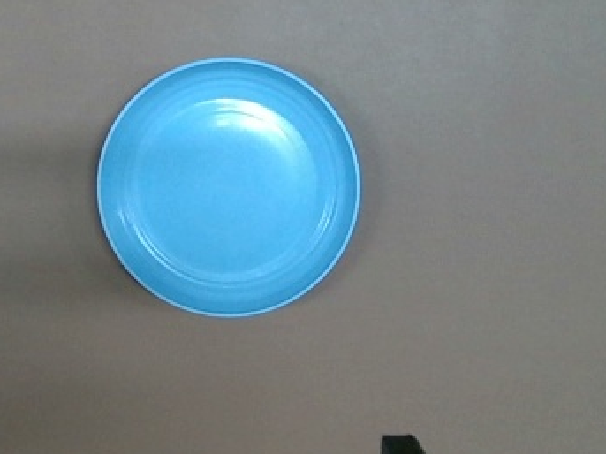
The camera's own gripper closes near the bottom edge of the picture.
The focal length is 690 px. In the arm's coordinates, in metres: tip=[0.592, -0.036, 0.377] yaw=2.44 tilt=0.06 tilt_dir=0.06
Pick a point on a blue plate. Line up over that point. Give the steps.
Blue plate: at (228, 188)
Going straight down, the gripper lands at: (226, 200)
Error right in the image ≈ 0.002 m
Error up in the image ≈ 0.010 m
Image right, in the arm's axes = (cos(yaw), sin(yaw)) = (cos(2.44), sin(2.44)) = (-0.764, 0.645)
Image up, in the arm's axes = (-sin(yaw), cos(yaw)) = (-0.645, -0.764)
Move = error right · image right + error up · image up = 0.002 · (-0.764, 0.645) + 0.010 · (-0.645, -0.764) = (-0.008, -0.006) m
Target = tip + move = (0.592, -0.036) + (-0.008, -0.006) = (0.584, -0.042) m
Length of the move = √((-0.008)² + (-0.006)²) = 0.010 m
Lined up before moving (within 0.02 m)? 0.010 < 0.02, so yes
